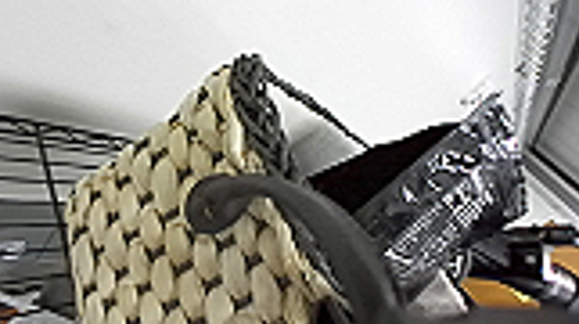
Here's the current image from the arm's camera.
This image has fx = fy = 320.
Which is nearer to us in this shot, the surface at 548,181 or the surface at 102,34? surface at 102,34
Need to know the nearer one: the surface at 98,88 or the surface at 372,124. surface at 98,88
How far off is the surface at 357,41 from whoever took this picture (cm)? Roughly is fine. 73
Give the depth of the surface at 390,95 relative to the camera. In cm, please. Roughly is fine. 98
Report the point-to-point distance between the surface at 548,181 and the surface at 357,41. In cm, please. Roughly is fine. 347
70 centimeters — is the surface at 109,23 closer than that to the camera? Yes.
